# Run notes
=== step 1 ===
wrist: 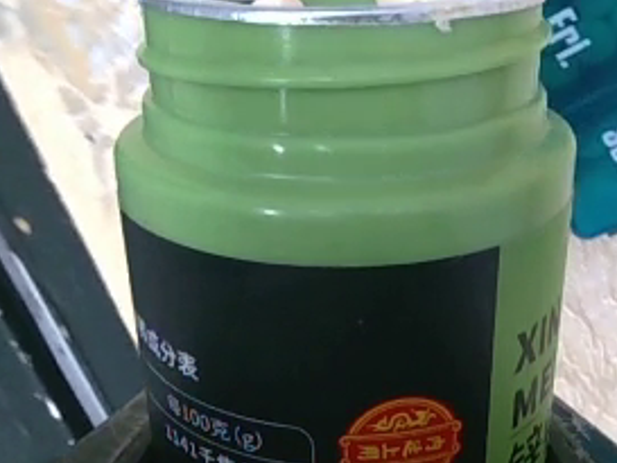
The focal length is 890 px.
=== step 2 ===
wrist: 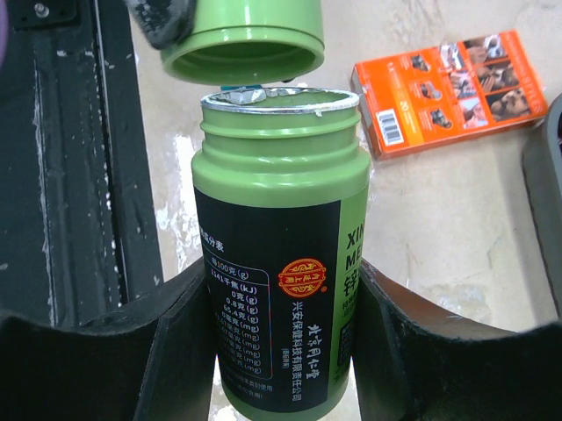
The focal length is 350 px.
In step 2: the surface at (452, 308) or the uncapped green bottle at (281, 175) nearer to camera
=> the uncapped green bottle at (281, 175)
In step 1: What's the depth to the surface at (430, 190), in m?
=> 0.077 m
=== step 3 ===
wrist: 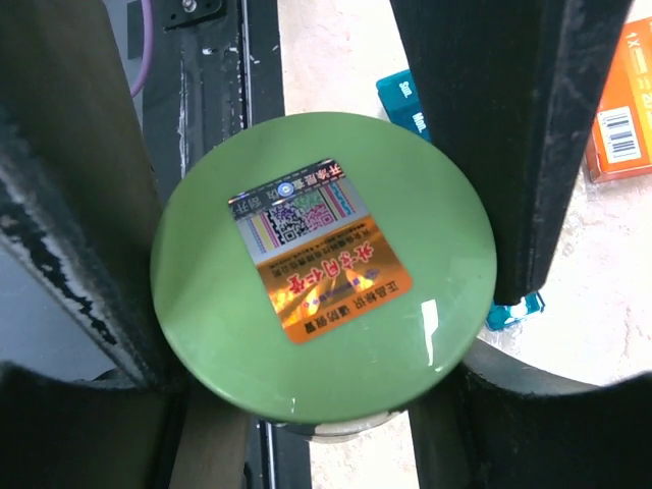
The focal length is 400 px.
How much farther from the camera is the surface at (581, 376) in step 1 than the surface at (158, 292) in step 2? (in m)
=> 0.149 m
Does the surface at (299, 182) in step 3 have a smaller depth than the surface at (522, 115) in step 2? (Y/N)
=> Y
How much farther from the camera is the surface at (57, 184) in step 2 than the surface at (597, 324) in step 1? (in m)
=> 0.104 m
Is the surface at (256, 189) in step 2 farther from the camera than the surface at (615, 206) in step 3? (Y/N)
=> N
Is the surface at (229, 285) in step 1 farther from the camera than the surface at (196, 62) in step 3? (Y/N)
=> N
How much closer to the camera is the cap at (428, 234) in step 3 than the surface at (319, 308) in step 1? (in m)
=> 0.021 m
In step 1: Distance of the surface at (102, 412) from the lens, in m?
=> 0.310 m
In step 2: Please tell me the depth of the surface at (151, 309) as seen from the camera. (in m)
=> 0.083 m
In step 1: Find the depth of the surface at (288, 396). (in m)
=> 0.083 m
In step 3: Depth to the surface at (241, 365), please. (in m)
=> 0.052 m
